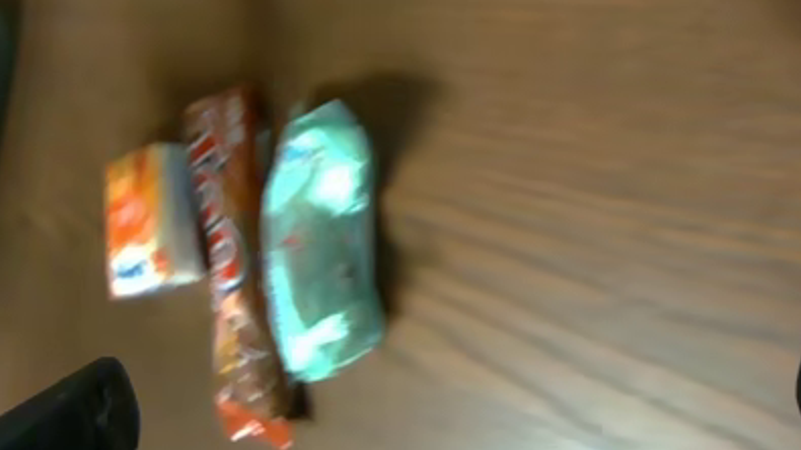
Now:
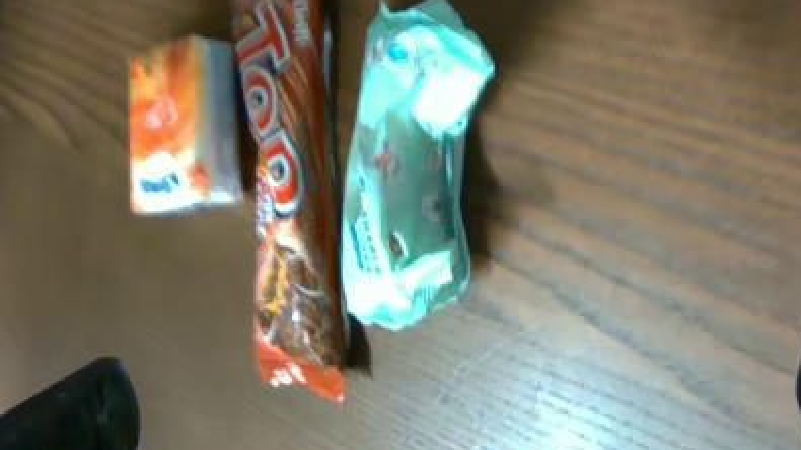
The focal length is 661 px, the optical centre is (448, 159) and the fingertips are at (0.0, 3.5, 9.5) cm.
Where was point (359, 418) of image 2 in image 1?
out of view
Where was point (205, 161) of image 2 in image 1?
[167, 248]
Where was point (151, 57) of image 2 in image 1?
[122, 164]
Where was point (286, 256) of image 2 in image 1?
[237, 324]
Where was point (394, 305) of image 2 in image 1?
[310, 360]
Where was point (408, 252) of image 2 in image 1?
[318, 314]
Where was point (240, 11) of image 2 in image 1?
[192, 119]
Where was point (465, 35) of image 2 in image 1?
[350, 131]
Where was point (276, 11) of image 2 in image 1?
[219, 118]
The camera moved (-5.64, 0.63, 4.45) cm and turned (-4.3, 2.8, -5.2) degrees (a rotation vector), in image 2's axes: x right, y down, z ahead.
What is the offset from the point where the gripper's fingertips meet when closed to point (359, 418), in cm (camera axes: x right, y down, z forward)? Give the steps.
Match in image 1: out of view, so can't triangulate
Estimated depth ≈ 27.2 cm
Right of the camera ≈ -3.6 cm
Down from the camera ≈ 10.8 cm
Offset = (right, down, depth) - fingertips = (-3.6, 10.8, 27.2) - (0.0, 3.5, 9.5) = (-3.6, 7.3, 17.7) cm
Would closing now pinch that exact spot? no
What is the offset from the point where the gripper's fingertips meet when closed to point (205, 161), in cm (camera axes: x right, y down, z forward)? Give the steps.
Match in image 1: (167, 248)
Lens distortion: small
With the camera's turn undone = (167, 248) rotated by (4.3, -2.8, 5.2) degrees = (125, 172)
Shift in x = 125 - 205 = -80 px
Pixels from centre = 125 - 448 = -323 px
Depth = (focal length * move right - pixels from centre * move ahead) / shift = (661 * (-5.64) - (-323) * 4.45) / (-80) = (-3728.04 - (-1437.35)) / (-80) = -2290.69 / (-80) = 28.6 cm
Right of the camera = (x - centre x) * depth / focal length = (205 - 448) * 28.6 / 661 = -10.5 cm
Down from the camera = (y - centre y) * depth / focal length = (161 - 159) * 28.6 / 661 = 0.1 cm
Offset = (right, down, depth) - fingertips = (-10.5, 0.1, 28.6) - (0.0, 3.5, 9.5) = (-10.5, -3.4, 19.1) cm
Would closing now pinch that exact spot? no
